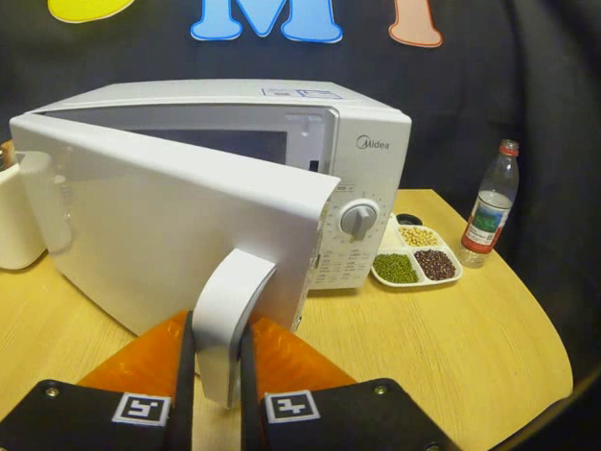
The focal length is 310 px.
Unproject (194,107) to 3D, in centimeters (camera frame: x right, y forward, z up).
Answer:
(-8.4, 23.1, 11.1)

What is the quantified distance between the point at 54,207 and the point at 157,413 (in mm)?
240

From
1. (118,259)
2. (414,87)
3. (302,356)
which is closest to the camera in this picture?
(302,356)

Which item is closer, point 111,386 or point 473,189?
point 111,386

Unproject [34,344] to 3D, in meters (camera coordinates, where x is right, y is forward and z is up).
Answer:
(-0.271, 0.227, -0.165)

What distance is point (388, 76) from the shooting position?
63.9 cm

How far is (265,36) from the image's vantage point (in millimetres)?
553

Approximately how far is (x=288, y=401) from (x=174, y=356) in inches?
1.88

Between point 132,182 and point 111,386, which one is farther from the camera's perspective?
point 132,182

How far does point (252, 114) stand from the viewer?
24.3 cm

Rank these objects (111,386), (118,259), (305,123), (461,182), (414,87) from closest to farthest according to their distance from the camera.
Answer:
1. (111,386)
2. (118,259)
3. (305,123)
4. (414,87)
5. (461,182)

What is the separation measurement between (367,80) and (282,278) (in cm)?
66.4

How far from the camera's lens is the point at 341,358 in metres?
0.293

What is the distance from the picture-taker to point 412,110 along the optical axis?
68.3 centimetres

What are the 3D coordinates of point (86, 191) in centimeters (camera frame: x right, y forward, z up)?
(-13.5, 16.5, 2.2)

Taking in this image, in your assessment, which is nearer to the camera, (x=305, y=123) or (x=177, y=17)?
(x=305, y=123)

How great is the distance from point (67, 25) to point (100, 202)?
26.99 inches

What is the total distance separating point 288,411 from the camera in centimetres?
7.2

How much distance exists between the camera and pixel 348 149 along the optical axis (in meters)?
0.258

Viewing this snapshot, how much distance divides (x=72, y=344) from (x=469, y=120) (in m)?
0.938

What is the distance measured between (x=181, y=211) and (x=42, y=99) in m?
0.738

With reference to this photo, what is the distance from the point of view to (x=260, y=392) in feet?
0.281

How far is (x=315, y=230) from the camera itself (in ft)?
0.383
